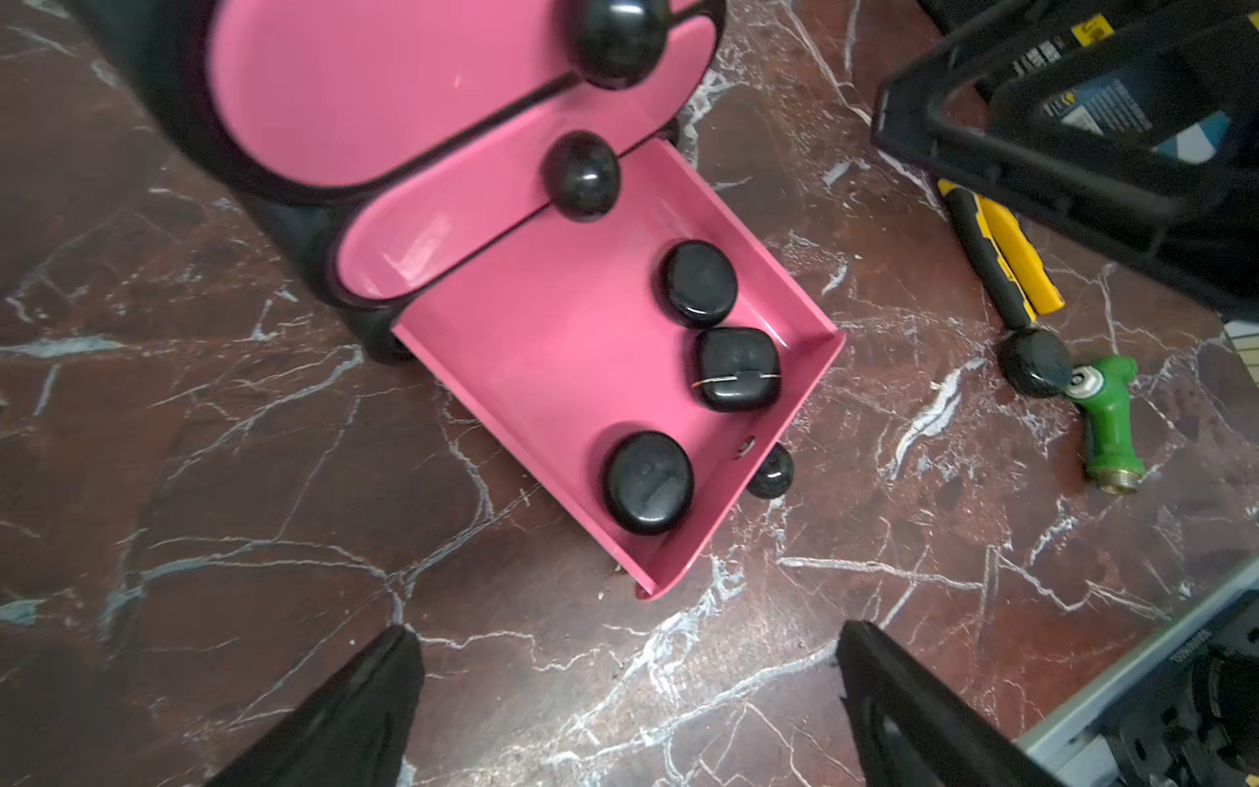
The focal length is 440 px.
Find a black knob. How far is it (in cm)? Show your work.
Location: (580, 176)
Opposite edges: (548, 189), (619, 166)
Size in pixels = sqrt((619 - 548)**2 + (189 - 166)**2) = 75 px
True size ~ 2.8 cm
Distance from the camera = focal length * true size / size in pixels = 440 * 2.8 / 75 = 16.4 cm
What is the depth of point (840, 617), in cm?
25.3
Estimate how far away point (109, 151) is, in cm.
21.9
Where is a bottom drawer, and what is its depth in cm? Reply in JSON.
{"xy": [545, 353], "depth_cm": 23.7}
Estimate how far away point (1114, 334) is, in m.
0.369
